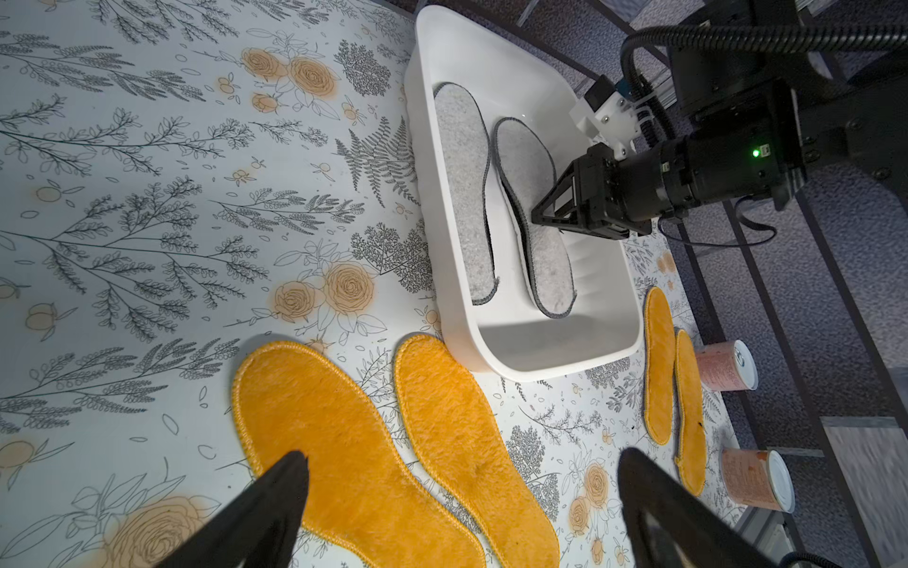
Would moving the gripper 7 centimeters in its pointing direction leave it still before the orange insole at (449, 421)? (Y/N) Y.
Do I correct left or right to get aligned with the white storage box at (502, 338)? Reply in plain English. The white storage box at (502, 338) is positioned to the gripper's right.
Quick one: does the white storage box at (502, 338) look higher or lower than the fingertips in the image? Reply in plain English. In the image, the white storage box at (502, 338) appears higher than the fingertips.
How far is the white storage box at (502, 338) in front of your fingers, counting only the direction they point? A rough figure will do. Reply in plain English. The remaining forward travel before the fingers are even with the white storage box at (502, 338) is 21 centimeters.
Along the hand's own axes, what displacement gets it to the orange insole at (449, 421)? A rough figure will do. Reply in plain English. In the gripper's own frame, the offset from the fingertips to the orange insole at (449, 421) is 1 centimeter to the left, 14 centimeters down and 13 centimeters forward.
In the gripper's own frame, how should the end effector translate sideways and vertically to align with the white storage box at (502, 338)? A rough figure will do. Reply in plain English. To line the gripper up with the white storage box at (502, 338) in its own frame, it should move 5 centimeters to the right and 11 centimeters down.
